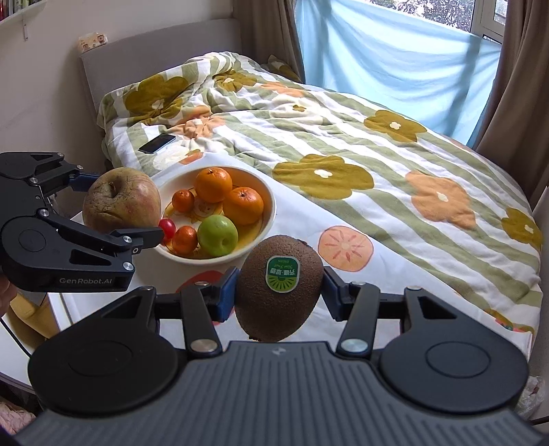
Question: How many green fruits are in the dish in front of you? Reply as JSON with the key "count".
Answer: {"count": 1}

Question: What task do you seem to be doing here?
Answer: You seem to be picking up or placing round, fruit-like objects near a dish of fruit.

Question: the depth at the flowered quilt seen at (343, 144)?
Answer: 918 millimetres

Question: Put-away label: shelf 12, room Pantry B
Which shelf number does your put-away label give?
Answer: Shelf 12

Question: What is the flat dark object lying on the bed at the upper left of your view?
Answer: It looks like a phone.

